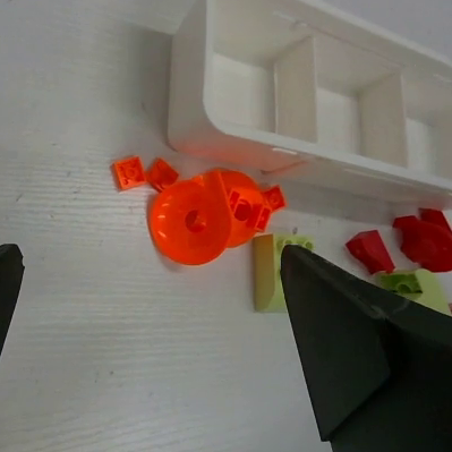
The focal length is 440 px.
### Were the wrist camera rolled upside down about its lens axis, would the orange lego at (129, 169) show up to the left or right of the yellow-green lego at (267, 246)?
right

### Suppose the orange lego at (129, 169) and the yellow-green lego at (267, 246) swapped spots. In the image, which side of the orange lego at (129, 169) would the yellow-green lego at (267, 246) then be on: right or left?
left

